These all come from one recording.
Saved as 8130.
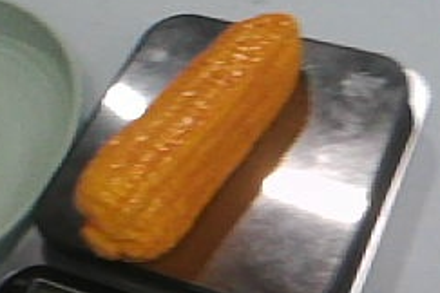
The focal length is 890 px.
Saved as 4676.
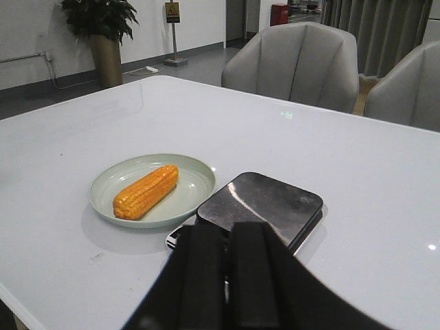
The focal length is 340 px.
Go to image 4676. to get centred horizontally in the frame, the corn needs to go right.
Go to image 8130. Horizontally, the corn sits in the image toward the left.
